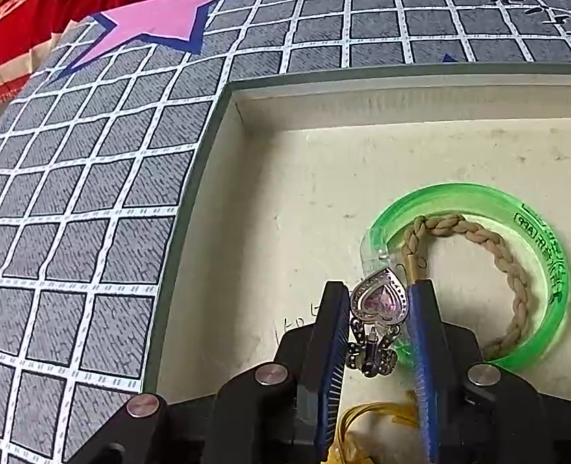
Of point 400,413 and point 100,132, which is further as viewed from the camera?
point 100,132

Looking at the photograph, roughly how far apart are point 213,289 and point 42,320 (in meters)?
0.102

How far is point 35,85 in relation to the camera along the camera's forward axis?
0.329 meters

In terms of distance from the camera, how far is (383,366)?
11.8 centimetres

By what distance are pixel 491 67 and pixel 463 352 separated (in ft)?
0.480

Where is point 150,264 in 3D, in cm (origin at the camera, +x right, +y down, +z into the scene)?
(-6.3, 1.6, 18.9)

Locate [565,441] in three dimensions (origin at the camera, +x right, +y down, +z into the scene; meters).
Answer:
(0.046, 0.039, 0.056)

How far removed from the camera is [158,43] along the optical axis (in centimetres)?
31.7

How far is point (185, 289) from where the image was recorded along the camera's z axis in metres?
0.149

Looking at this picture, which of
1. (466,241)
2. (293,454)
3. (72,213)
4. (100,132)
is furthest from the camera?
(100,132)

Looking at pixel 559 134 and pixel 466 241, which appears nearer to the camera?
pixel 466 241

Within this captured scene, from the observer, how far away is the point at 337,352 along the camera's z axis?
0.090 meters

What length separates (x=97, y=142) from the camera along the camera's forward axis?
0.834 ft

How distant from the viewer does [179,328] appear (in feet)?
0.462

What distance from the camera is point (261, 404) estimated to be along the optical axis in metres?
0.073

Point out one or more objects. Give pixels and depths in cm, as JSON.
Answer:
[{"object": "white tray", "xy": [513, 115], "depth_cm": 18.4}]

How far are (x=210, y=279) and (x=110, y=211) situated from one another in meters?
0.086

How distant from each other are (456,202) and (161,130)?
175mm
